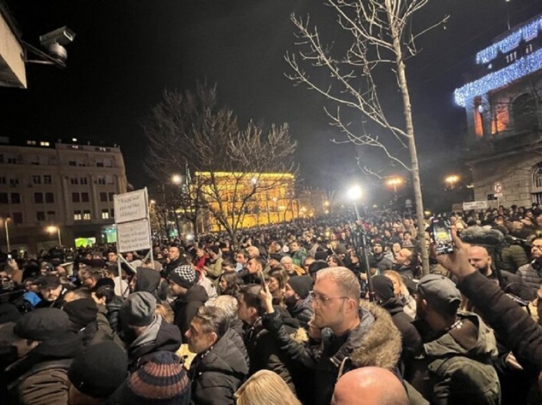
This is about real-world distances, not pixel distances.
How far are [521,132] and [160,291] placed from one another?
1388 inches

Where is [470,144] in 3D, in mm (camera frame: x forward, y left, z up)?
(37750, -20138, 5878)

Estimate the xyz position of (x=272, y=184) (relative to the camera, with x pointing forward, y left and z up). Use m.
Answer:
(17.00, -0.07, 0.80)

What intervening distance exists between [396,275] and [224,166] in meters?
13.0

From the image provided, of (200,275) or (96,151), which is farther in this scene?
(96,151)

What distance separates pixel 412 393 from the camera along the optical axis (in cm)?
252

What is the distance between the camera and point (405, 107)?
6250 mm

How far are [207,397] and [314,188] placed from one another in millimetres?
75182

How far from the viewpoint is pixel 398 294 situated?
4559mm

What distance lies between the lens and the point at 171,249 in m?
10.6

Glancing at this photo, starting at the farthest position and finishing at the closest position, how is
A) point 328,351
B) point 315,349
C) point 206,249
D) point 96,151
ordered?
1. point 96,151
2. point 206,249
3. point 315,349
4. point 328,351

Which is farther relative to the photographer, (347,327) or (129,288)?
(129,288)

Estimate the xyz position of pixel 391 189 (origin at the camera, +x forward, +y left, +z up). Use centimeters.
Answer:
(6800, -2181, 237)

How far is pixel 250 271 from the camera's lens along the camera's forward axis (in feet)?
25.1

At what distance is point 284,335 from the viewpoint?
324 cm

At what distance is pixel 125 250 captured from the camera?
24.5 ft

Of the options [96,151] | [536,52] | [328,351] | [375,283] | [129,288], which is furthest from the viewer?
[96,151]

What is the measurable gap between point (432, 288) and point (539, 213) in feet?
41.4

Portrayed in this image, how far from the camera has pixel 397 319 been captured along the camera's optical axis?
3.20 meters

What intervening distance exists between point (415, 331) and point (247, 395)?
150cm

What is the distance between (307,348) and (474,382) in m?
1.37

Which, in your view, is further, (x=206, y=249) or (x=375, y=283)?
(x=206, y=249)

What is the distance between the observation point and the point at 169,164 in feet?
60.2
